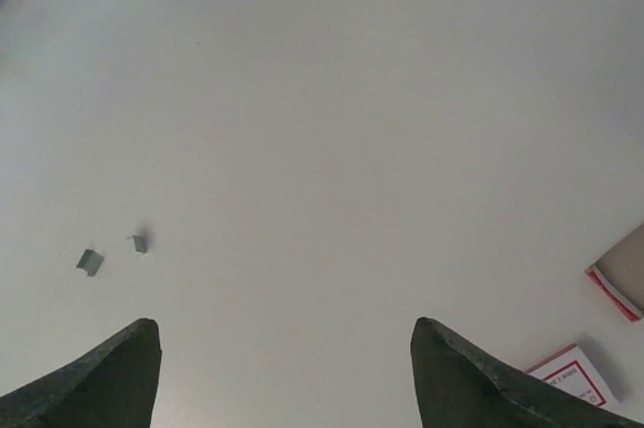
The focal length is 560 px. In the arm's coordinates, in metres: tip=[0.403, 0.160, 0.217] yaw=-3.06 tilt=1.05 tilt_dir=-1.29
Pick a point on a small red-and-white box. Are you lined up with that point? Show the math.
Small red-and-white box: pixel (565, 369)
Spot straight below the gripper: (396, 331)
Gap right in the picture ≈ 0.094 m
Gap up in the picture ≈ -0.022 m
Picture right, in the arm's axes = (cos(yaw), sin(yaw)) = (cos(-3.06), sin(-3.06)) = (-0.997, -0.082)
Picture up, in the arm's axes = (-sin(yaw), cos(yaw)) = (0.082, -0.997)
Move = gap right × picture right + gap up × picture up = 0.094 × (-0.997, -0.082) + (-0.022) × (0.082, -0.997) = (-0.096, 0.014) m
Target = tip + move = (0.403, 0.160) + (-0.096, 0.014) = (0.307, 0.174) m
Length of the move = √((-0.096)² + 0.014²) = 0.097 m
Lined up (within 0.02 m)? 0.097 ≥ 0.02, so no
